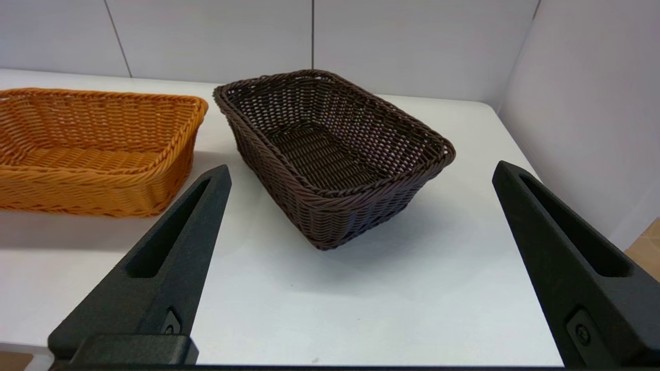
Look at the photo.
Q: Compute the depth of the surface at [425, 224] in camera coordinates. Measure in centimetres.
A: approximately 39.4 centimetres
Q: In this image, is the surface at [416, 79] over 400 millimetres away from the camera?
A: yes
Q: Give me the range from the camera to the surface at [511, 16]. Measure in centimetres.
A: approximately 59.3 centimetres
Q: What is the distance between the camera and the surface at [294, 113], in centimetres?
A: approximately 53.6 centimetres
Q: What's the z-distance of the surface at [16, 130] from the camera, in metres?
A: approximately 0.464 metres
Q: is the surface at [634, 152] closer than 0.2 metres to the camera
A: no
